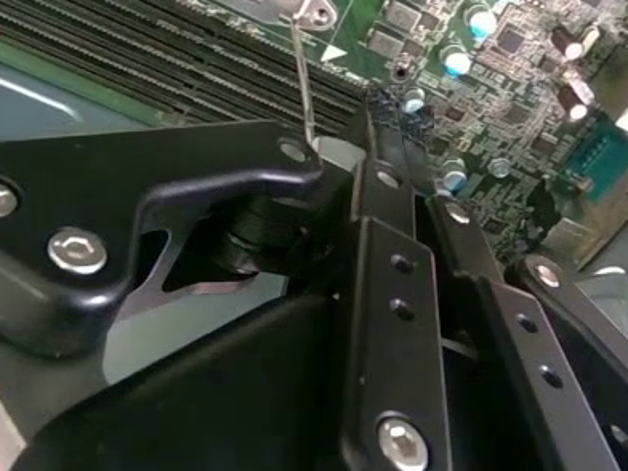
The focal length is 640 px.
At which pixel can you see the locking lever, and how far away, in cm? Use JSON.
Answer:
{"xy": [301, 76], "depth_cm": 20.5}

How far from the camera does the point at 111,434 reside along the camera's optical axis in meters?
0.060

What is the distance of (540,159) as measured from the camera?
8.81 inches

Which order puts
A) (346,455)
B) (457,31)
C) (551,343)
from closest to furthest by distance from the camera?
(346,455), (551,343), (457,31)

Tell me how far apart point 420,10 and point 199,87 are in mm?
77

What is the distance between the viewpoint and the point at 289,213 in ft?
0.356

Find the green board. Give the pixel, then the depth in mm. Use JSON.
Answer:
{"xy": [515, 36], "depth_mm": 196}

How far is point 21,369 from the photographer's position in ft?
0.232

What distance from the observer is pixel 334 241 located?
107 millimetres

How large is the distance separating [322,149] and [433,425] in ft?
0.235

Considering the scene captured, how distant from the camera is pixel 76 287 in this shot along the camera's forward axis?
0.069 meters

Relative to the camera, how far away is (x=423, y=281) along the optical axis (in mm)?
92

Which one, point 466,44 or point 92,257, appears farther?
point 466,44

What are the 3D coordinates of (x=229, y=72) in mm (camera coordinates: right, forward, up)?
(-28, 208, 54)

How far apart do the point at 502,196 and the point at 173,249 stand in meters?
0.165

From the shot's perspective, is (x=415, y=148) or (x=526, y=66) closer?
(x=415, y=148)

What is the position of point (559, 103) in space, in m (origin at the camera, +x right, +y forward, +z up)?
(0.083, 0.209, 0.045)

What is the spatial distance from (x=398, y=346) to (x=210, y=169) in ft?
0.131

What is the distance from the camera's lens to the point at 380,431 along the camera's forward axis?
65 mm
